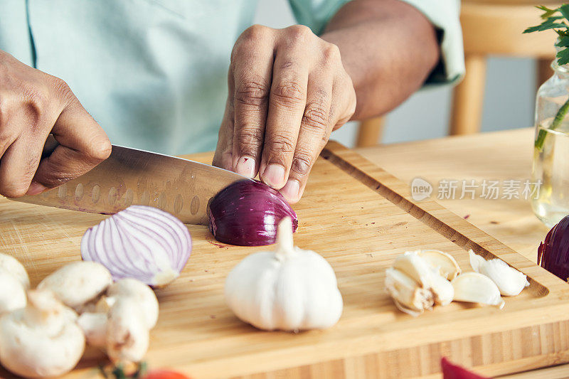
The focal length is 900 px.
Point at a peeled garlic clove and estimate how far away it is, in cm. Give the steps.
Pixel: (500, 274)
Endpoints: (469, 253), (523, 288)
Span in pixels = √((523 − 469)² + (288 − 253)²) = 64 px
Actual span ≈ 3.4 cm
Depth = focal length × actual span / span in pixels = 900 × 3.4 / 64 = 47.8 cm
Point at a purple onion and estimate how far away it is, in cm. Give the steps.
Pixel: (139, 245)
Endpoints: (81, 241), (190, 249)
Span in pixels = √((190 − 81)² + (249 − 241)²) = 109 px
Actual span ≈ 5.7 cm
Depth = focal length × actual span / span in pixels = 900 × 5.7 / 109 = 47.1 cm
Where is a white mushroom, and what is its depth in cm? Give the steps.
Pixel: (121, 320)
Endpoints: (107, 353), (141, 282)
Span in pixels = √((141 − 107)² + (353 − 282)²) = 79 px
Actual span ≈ 3.5 cm
Depth = focal length × actual span / span in pixels = 900 × 3.5 / 79 = 39.9 cm
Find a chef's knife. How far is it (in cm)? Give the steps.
Pixel: (140, 185)
Endpoints: (16, 200), (247, 178)
Span in pixels = √((247 − 16)² + (200 − 178)²) = 232 px
Actual span ≈ 14.2 cm
Depth = focal length × actual span / span in pixels = 900 × 14.2 / 232 = 55.1 cm
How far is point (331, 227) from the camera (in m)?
0.548
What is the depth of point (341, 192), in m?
0.605
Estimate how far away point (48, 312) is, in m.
0.381
